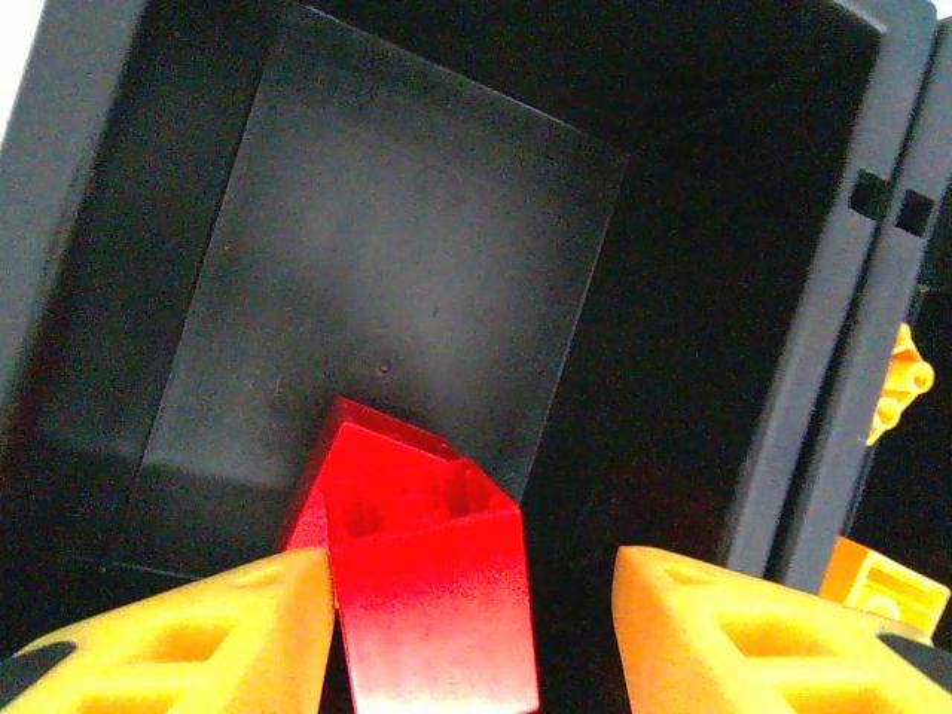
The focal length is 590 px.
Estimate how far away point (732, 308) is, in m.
0.115
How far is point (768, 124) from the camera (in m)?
0.120
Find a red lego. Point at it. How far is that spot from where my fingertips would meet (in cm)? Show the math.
Where the fingertips would meet: pixel (472, 579), depth ≈ 9.3 cm
Red lego: pixel (429, 588), depth ≈ 8.5 cm
Ahead = object depth − fingertip depth = 8.5 − 9.3 = -0.8 cm
Right of the fingertips ≈ -0.6 cm
Down from the fingertips ≈ -0.2 cm
Distance = √(ahead² + right² + down²) = √((-0.8)² + (-0.6)² + (-0.2)²) = 1.0 cm
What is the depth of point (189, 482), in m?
0.145
